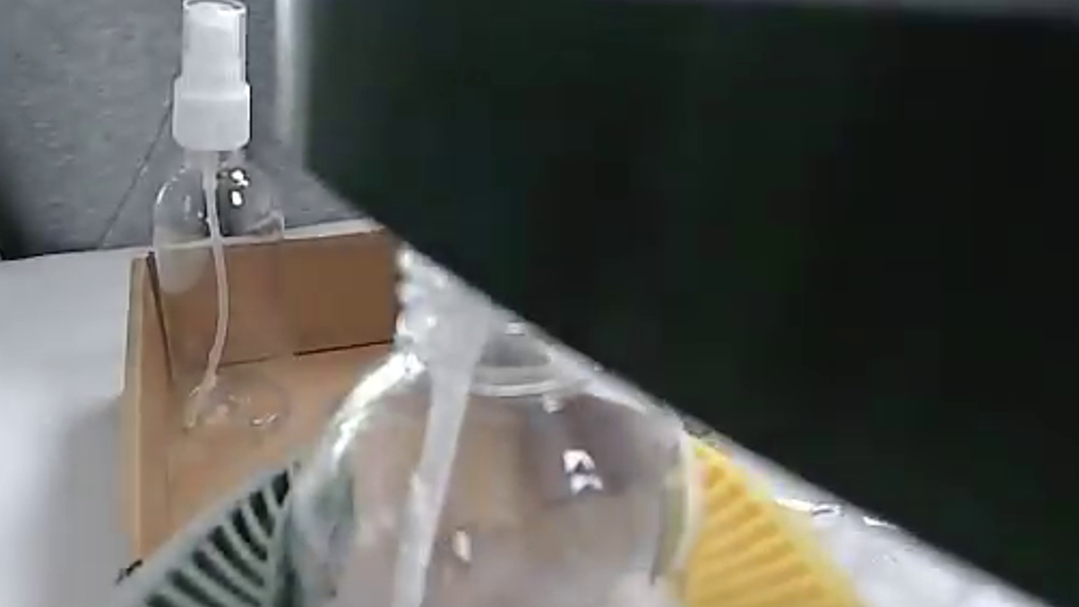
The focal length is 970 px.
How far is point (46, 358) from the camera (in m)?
0.377
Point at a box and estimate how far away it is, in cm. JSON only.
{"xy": [334, 270], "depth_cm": 36.3}
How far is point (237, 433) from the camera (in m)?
0.333
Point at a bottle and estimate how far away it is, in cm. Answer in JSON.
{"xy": [214, 203], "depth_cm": 30.1}
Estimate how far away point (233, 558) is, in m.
0.095
